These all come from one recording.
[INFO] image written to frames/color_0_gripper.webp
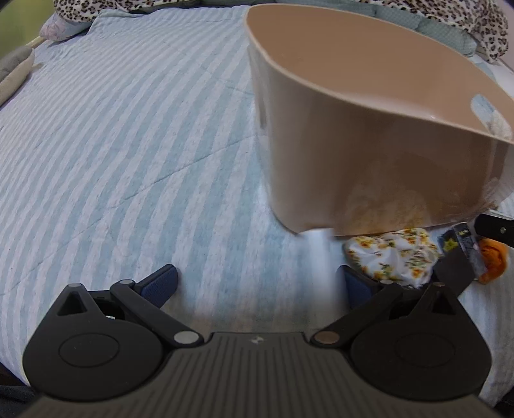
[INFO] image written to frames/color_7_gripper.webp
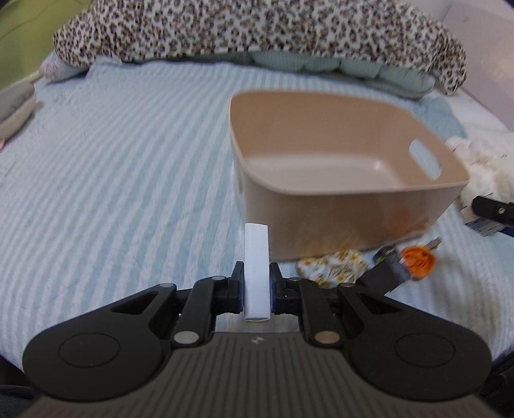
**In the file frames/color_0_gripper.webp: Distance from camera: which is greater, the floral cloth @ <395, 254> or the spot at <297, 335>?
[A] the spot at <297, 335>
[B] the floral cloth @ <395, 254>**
B

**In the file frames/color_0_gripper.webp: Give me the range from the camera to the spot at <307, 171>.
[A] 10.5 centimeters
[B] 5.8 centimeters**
A

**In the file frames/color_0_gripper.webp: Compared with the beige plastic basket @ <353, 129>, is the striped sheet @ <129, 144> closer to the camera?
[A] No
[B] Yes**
A

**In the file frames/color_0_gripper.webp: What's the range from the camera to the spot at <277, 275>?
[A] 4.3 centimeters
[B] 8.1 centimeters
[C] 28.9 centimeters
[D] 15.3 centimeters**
D

